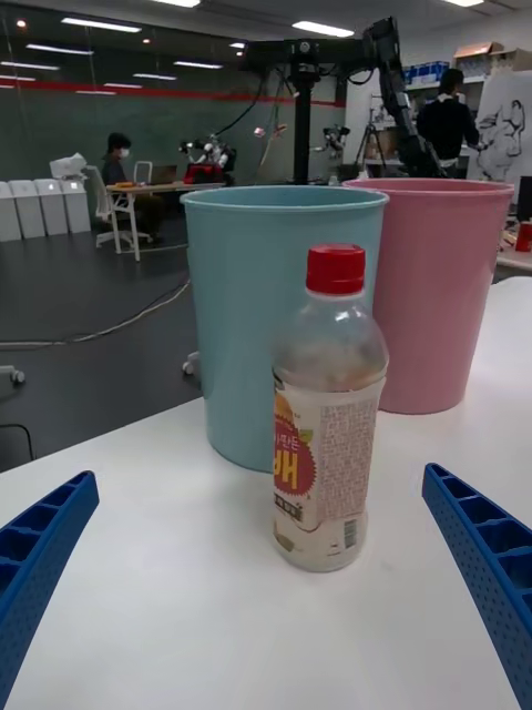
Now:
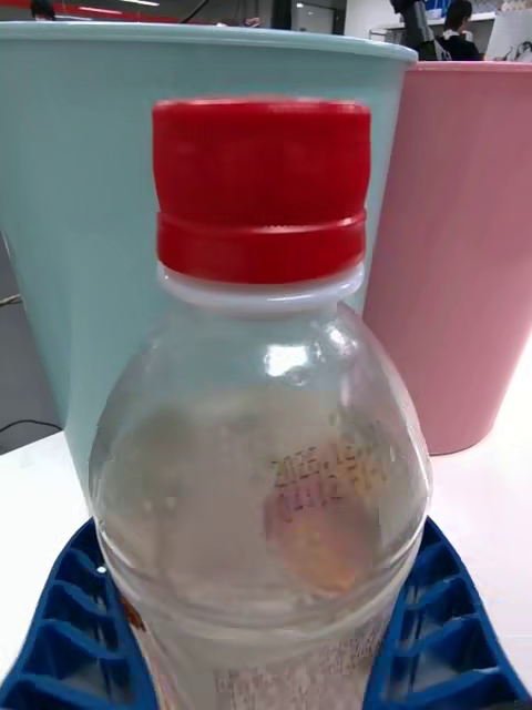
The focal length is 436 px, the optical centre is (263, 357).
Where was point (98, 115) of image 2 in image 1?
[267, 235]
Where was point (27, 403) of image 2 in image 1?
[69, 435]
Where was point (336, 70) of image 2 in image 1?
[354, 215]
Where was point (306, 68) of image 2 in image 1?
[343, 216]
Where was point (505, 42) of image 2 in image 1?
[496, 101]
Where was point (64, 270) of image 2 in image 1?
[240, 294]
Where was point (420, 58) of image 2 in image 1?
[408, 147]
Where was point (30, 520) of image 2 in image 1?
[175, 449]
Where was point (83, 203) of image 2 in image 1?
[255, 266]
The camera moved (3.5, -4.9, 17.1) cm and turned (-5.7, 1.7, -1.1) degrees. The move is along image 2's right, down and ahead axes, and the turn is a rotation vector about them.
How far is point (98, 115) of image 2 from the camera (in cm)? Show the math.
In image 1: (267, 235)
Lens distortion: small
Without the rotation = (267, 235) rotated by (5.7, -1.7, 1.1) degrees = (257, 187)
Parallax in x = 257 - 98 = 159 px
Pixels from centre = 257 - 263 = -6 px
Depth = (focal length * move right - pixels from centre * move ahead) / parallax = (436 * 3.5 - (-6) * 17.1) / 159 = (1526 - (-102.6)) / 159 = 1628.6 / 159 = 10.2 cm
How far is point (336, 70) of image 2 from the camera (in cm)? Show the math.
In image 1: (354, 215)
Lens distortion: small
Without the rotation = (354, 215) rotated by (5.7, -1.7, 1.1) degrees = (347, 168)
Parallax in y = 168 - 70 = 98 px
Pixels from centre = 168 - 357 = -189 px
Depth = (focal length * move down - pixels from centre * move ahead) / parallax = (436 * (-4.9) - (-189) * 17.1) / 98 = (-2136.4 - (-3231.9)) / 98 = 1095.5 / 98 = 11.2 cm
